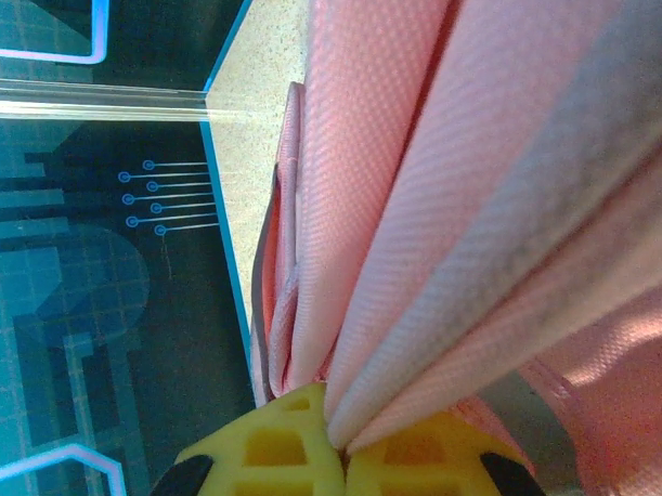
What's the camera depth reading for pixel (256, 432)? No need to be exact. -> around 7 cm
How far into the scene is pixel (405, 252), counting from the camera? No need to be exact. -> around 6 cm
In the actual world, pixel (11, 367) is how far from pixel (377, 170)? No need to be exact. -> around 68 cm
I'd like to know the distance between the student bag at (424, 149) and pixel (13, 359). No need to be exact. -> around 69 cm
How much distance separates the camera from pixel (109, 187)? No need to be exact. -> around 67 cm
how much farther is pixel (137, 394) compared to pixel (377, 170)
No need to be exact. -> around 56 cm
